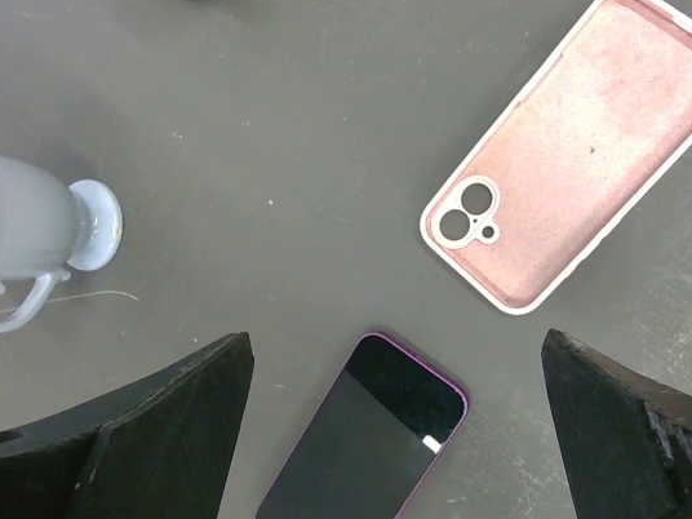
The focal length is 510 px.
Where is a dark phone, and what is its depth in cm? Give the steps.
Position in the image: (389, 415)
Opposite edges: (306, 429), (408, 498)
Apparent size = sqrt((408 - 306)^2 + (498 - 429)^2) = 123 px
Actual size: about 6.9 cm
Distance from the camera = focal length * actual size / apparent size = 510 * 6.9 / 123 = 28.6 cm
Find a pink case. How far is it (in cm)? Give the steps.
Position in the image: (638, 79)
Opposite edges: (462, 274), (690, 21)
Apparent size = sqrt((690 - 462)^2 + (274 - 21)^2) = 341 px
Actual size: about 15.2 cm
Distance from the camera = focal length * actual size / apparent size = 510 * 15.2 / 341 = 22.7 cm
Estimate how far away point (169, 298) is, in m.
0.34
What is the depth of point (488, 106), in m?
0.26
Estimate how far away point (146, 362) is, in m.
0.35
